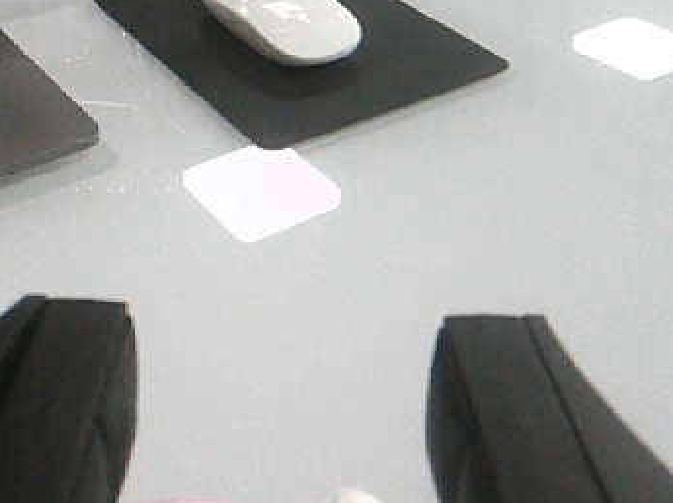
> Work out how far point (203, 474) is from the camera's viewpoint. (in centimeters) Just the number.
31.1
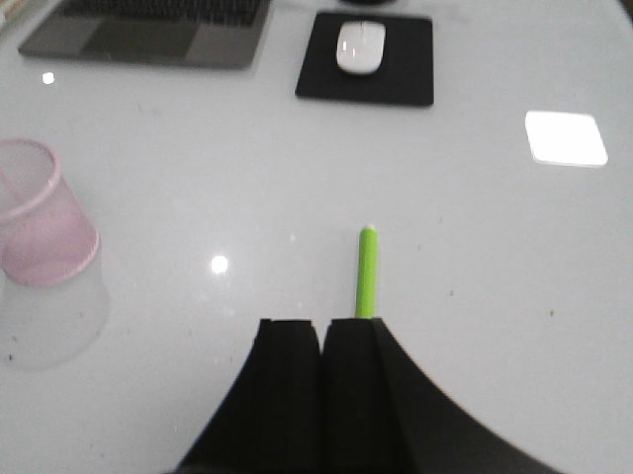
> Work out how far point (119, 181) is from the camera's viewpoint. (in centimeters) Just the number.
49.2
